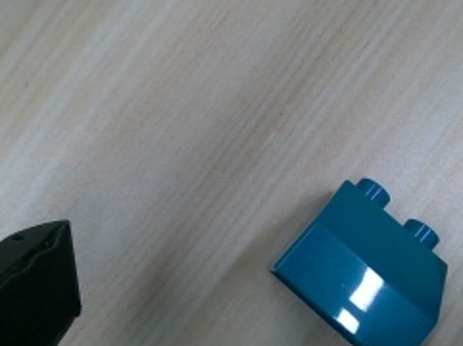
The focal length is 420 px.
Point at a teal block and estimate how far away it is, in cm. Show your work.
Pixel: (362, 273)
Edges: (313, 220), (435, 323)
Size in the image = √((435 − 313)² + (323 − 220)²) = 160 px
Real size ≈ 3.1 cm
Distance = focal length × real size / size in the image = 420 × 3.1 / 160 = 8.1 cm
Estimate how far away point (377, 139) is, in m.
0.119
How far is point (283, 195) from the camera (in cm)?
11.8
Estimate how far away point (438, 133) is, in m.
0.119
